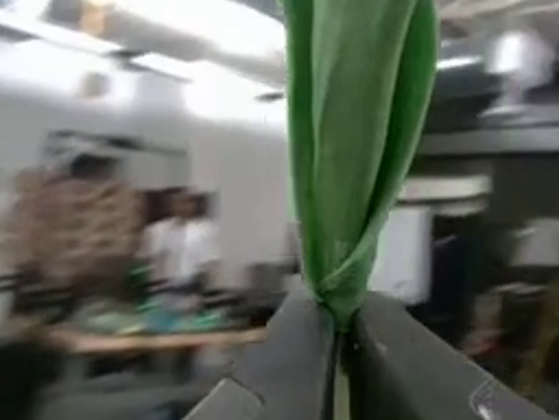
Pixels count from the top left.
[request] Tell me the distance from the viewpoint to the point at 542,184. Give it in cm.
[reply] It's 499.7 cm away.
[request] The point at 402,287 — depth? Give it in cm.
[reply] It's 562.4 cm away.
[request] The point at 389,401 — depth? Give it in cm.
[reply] Looks like 7.8 cm.
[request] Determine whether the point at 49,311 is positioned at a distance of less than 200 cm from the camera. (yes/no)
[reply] no
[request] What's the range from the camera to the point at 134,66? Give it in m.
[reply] The depth is 5.150 m.
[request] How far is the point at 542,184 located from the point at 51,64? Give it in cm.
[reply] 358.2 cm or so.
